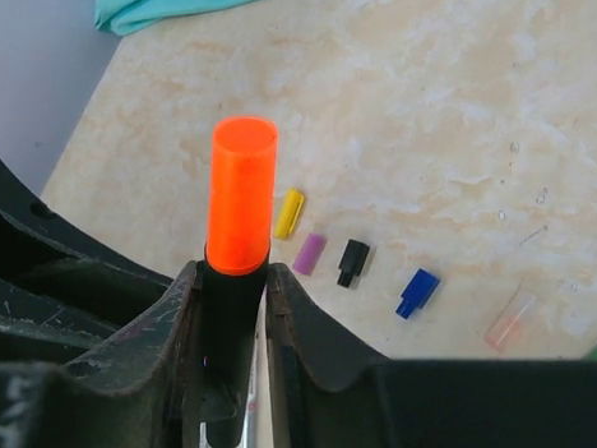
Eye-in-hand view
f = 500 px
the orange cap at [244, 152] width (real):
14 millimetres
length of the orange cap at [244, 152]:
39 millimetres
